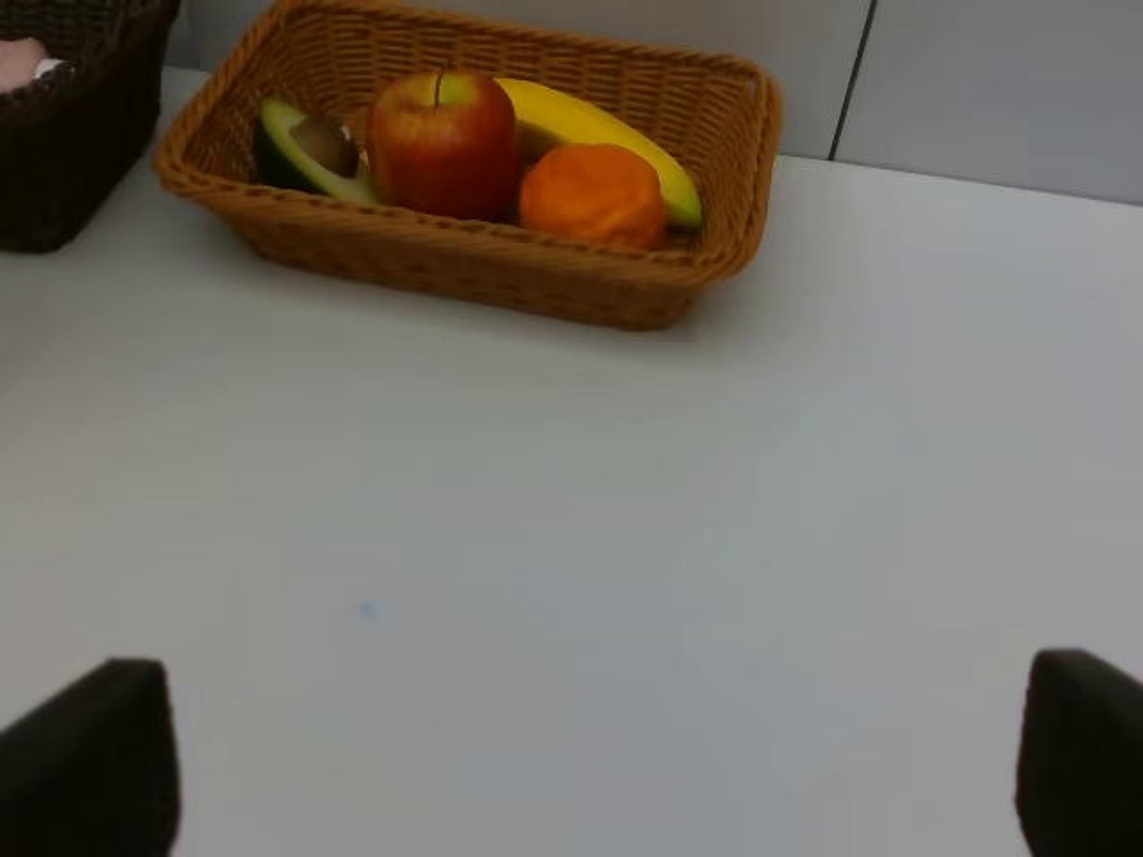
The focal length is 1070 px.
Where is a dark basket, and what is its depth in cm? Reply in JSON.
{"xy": [72, 143], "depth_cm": 53.8}
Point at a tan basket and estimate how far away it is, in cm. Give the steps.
Location: (467, 288)
Edge pixels: (183, 111), (766, 207)
Apparent span = √((766 − 183)² + (207 − 111)²) = 591 px
Physical span ≈ 29.4 cm
Depth = focal length × physical span / apparent span = 1070 × 29.4 / 591 = 53.2 cm
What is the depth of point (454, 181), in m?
0.534
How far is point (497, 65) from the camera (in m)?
0.626
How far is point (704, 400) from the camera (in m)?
0.530
